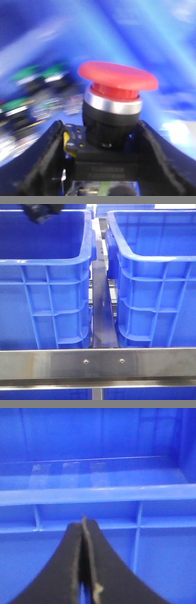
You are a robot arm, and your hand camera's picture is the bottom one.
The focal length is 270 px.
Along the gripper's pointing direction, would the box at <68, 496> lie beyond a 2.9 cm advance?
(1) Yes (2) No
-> 1
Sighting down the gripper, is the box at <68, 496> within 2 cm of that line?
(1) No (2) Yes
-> 2
